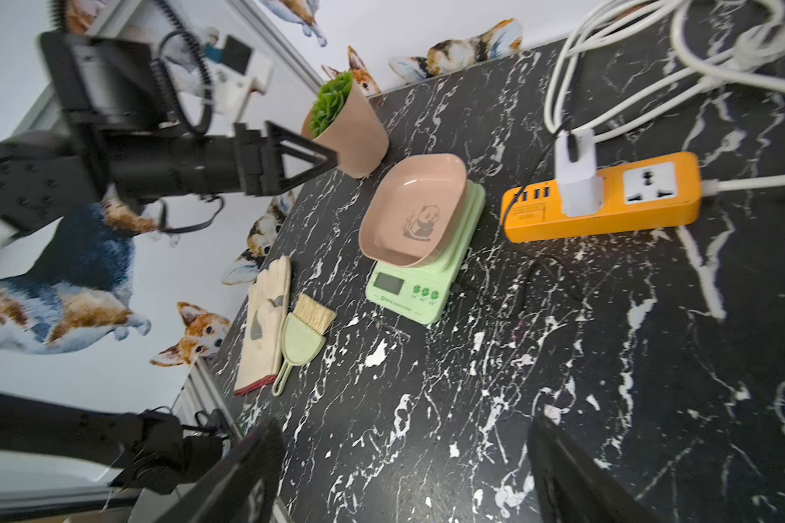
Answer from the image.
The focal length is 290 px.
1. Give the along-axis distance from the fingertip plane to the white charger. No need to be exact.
18 cm
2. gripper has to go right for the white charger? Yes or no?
yes
